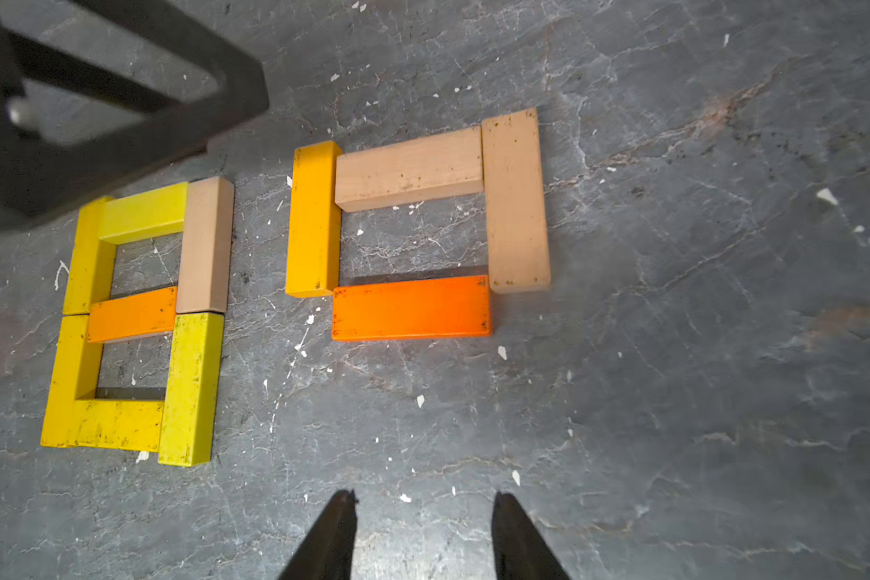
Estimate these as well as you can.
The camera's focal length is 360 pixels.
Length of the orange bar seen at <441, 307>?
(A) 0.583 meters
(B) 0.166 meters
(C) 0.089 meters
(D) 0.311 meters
(C)
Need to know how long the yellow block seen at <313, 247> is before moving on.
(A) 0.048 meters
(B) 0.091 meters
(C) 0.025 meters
(B)
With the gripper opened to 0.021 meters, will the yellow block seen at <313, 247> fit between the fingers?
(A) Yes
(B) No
(B)
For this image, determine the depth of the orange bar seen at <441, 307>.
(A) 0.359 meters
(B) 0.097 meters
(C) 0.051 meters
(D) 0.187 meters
(D)
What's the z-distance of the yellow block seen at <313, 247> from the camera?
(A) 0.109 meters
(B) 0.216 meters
(B)
